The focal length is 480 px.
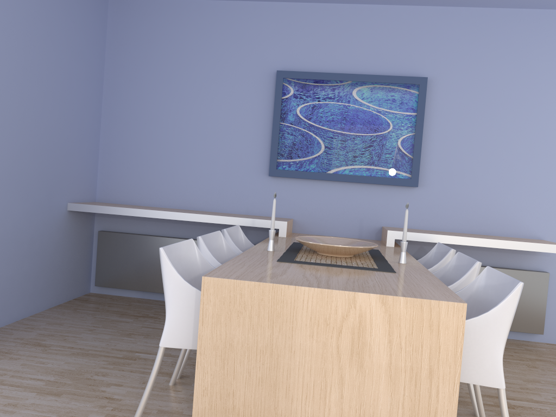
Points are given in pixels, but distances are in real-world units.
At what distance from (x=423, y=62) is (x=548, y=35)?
992mm

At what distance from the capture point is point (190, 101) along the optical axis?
4280 mm

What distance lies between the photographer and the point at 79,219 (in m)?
4.16

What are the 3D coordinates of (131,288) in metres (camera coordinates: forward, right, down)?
(4.31, -1.32, 0.71)

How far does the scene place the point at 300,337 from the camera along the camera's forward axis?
1847mm

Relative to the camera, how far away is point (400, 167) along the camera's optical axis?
3.99 m

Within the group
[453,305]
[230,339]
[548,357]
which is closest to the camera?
[453,305]

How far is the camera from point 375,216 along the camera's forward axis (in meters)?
4.10

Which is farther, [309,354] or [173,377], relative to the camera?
[173,377]

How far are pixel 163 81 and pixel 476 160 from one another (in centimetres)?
279

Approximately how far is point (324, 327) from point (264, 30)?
3.09m

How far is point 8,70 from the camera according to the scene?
3151 mm

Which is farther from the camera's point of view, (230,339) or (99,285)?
(99,285)

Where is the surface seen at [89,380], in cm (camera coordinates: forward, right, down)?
(254, -100, 91)

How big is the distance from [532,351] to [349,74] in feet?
8.58

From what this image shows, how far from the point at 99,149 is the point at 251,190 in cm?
146

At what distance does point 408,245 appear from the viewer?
13.3 ft

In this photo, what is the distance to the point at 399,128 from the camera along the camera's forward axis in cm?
399

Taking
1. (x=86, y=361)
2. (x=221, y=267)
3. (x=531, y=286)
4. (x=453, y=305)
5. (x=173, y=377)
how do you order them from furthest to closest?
1. (x=531, y=286)
2. (x=86, y=361)
3. (x=173, y=377)
4. (x=221, y=267)
5. (x=453, y=305)

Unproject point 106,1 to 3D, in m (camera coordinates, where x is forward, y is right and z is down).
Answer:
(4.31, -1.54, -1.85)

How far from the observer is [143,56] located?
170 inches

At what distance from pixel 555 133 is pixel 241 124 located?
2.59 m

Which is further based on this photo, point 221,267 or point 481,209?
point 481,209
